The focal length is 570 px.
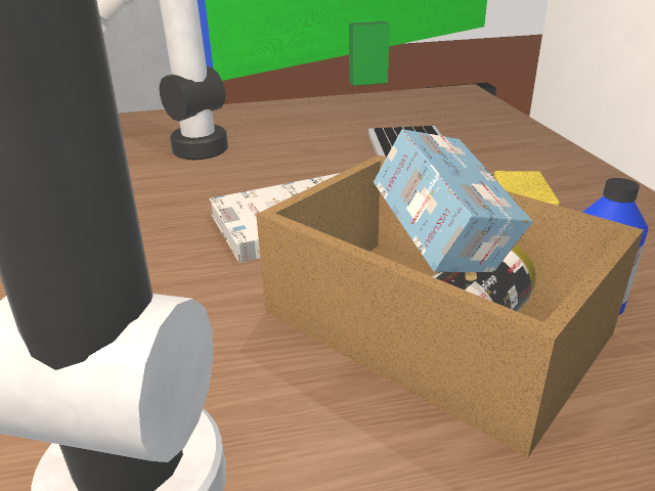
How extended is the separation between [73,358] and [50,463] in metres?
0.144

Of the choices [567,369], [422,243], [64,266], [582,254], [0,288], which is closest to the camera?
[64,266]

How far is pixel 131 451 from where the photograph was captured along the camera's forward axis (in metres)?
0.334

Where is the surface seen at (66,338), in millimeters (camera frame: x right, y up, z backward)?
(-144, -51, -317)

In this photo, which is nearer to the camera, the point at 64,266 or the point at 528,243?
the point at 64,266

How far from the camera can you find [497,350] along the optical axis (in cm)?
43.0

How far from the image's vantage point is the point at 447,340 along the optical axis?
461mm

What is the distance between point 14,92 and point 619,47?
3.891ft

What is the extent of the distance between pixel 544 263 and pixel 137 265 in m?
0.418

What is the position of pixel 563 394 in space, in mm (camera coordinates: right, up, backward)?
(198, -125, -482)

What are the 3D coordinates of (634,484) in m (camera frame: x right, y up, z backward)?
(0.230, -0.179, -0.431)

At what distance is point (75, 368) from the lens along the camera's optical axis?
1.069 ft

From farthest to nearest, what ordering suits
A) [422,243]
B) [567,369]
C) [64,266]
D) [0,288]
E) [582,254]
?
[0,288] > [582,254] > [422,243] > [567,369] > [64,266]

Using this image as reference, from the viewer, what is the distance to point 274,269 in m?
0.583

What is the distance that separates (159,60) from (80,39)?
2.066 metres

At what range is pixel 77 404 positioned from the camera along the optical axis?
325 millimetres

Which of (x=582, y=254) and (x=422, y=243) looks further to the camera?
(x=582, y=254)

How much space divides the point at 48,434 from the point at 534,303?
0.477 meters

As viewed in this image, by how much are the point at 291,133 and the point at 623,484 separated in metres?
0.853

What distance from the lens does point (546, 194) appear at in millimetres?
781

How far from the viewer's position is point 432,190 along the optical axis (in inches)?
19.64

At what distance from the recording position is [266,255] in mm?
582
